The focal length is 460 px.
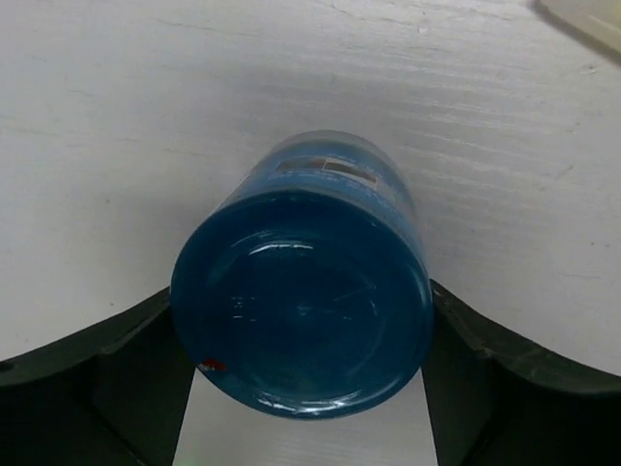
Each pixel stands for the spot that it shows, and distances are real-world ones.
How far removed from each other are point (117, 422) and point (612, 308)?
0.18 metres

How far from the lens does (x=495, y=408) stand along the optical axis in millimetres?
77

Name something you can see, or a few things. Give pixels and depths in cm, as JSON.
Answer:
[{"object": "upright blue roll", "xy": [301, 313], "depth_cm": 10.8}]

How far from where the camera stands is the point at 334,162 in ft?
0.42

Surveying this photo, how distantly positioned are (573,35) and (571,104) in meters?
0.02

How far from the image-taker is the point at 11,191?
187 millimetres

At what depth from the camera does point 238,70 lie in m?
0.16

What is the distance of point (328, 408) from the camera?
0.386 ft

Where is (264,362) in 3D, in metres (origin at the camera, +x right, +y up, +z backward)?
(-0.011, -0.032, -0.114)

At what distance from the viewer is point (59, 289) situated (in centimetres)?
20.3

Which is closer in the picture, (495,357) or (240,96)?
(495,357)

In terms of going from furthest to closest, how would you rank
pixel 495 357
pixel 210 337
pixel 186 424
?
1. pixel 186 424
2. pixel 210 337
3. pixel 495 357

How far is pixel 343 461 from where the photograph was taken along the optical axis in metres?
0.22

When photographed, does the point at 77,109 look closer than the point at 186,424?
Yes

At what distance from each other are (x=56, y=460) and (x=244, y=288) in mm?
49

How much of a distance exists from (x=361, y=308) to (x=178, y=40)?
4.36 inches

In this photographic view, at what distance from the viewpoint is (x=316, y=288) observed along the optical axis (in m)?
0.10

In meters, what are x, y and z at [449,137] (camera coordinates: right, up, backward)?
(0.048, 0.033, -0.156)
